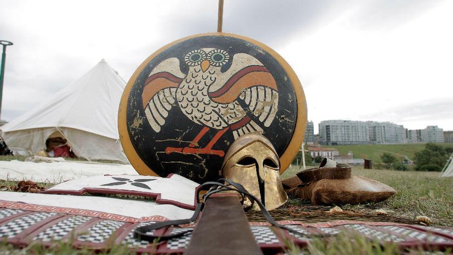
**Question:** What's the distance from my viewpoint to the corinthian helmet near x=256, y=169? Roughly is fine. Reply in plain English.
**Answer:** The corinthian helmet near x=256, y=169 sits about 1.5 metres away.

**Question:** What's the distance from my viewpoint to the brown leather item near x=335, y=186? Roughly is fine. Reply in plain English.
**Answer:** The brown leather item near x=335, y=186 sits about 1.6 metres away.

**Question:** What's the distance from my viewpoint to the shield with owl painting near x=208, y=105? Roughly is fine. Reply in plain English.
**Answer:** The shield with owl painting near x=208, y=105 sits about 1.7 metres away.

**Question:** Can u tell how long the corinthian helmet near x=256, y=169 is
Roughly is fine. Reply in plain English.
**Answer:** around 0.3 metres

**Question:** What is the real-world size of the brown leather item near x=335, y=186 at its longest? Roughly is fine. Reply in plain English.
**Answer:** Roughly 0.5 metres.

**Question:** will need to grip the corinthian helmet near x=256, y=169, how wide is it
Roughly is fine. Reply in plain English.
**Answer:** Maybe 0.2 metres.

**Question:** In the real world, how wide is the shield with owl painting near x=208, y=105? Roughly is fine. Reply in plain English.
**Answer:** 0.9 metres

